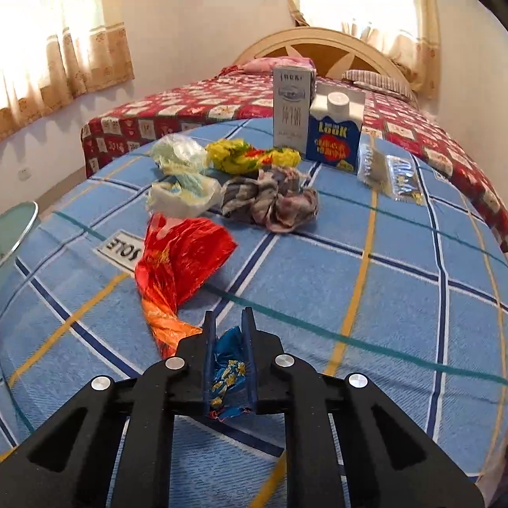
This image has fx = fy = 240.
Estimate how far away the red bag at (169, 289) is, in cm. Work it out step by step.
Actual span ~ 7.5 cm
Opposite edges: (152, 331), (199, 218)
Apparent span = sqrt((199 - 152)**2 + (331 - 218)**2) = 122 px
Distance from the camera = focal length * actual span / apparent span = 240 * 7.5 / 122 = 14.8 cm
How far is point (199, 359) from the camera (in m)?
0.080
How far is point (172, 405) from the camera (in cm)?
6.1
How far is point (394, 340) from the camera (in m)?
0.121
